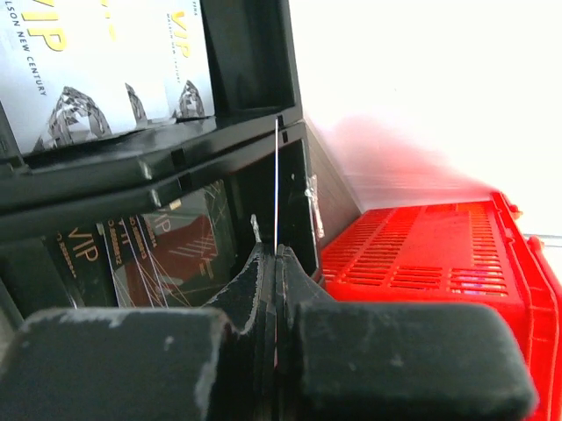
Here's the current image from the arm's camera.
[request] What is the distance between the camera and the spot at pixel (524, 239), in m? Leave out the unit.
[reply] 0.338
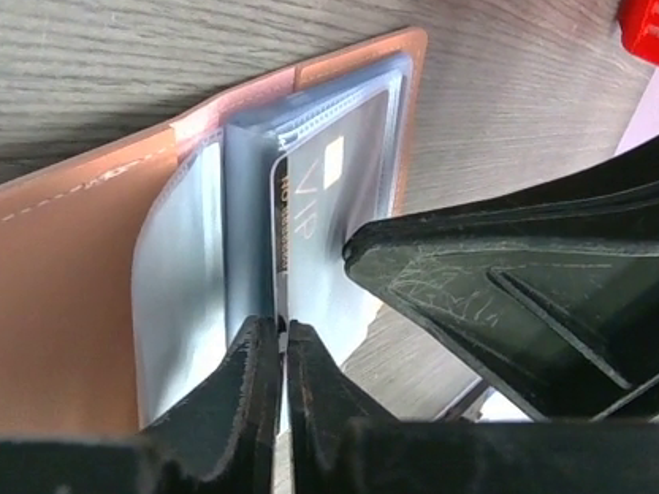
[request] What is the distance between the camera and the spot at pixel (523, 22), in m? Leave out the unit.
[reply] 0.258
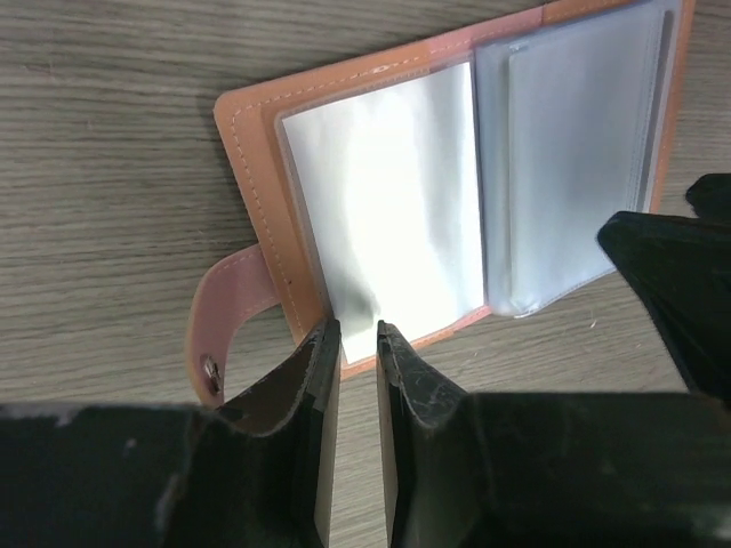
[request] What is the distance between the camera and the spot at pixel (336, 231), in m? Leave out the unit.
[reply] 0.134
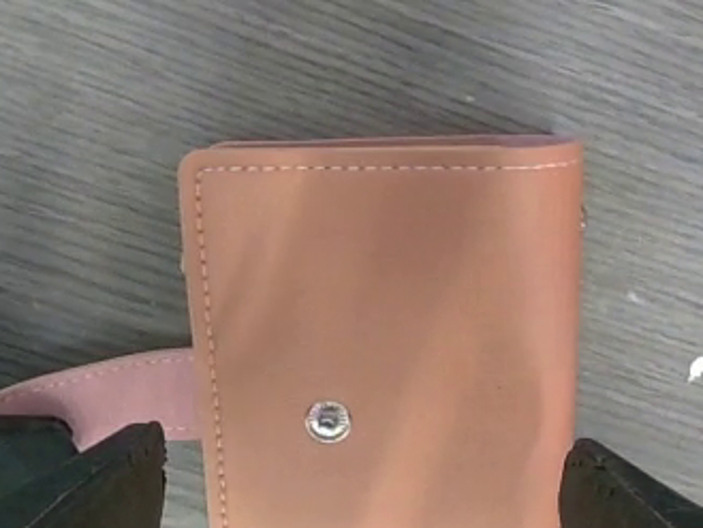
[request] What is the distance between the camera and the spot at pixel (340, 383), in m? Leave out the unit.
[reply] 0.159
